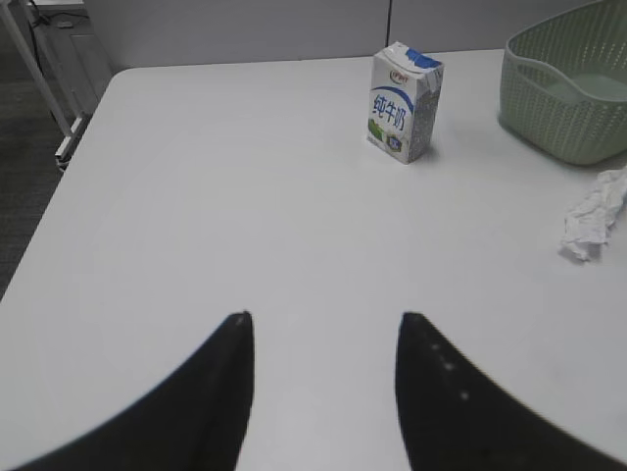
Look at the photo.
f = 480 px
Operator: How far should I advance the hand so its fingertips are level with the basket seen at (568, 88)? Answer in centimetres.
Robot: About 36.6 centimetres.
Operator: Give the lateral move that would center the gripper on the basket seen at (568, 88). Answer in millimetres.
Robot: Right 230 millimetres.
